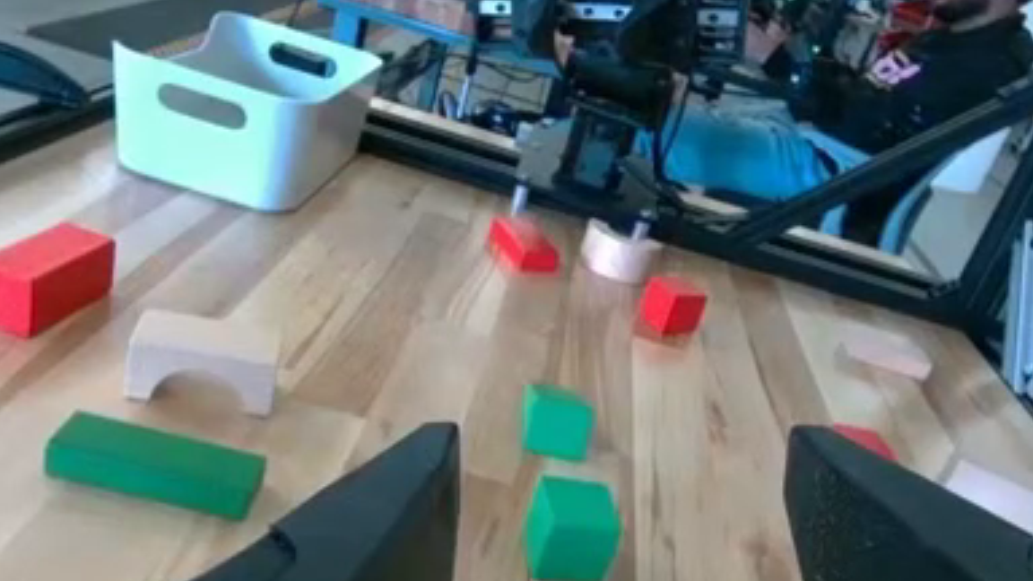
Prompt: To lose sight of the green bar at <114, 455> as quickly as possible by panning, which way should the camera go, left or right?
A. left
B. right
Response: B.

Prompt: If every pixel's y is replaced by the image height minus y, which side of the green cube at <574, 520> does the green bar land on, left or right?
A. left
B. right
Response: A.

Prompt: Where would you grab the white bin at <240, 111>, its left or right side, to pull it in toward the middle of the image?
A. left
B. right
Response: B.

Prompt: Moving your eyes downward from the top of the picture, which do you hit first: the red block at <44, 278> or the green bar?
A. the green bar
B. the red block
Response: B.

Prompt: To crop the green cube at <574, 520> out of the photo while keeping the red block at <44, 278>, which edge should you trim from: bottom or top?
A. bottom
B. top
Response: A.

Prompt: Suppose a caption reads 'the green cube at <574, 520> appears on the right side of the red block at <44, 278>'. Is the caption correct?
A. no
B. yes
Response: B.

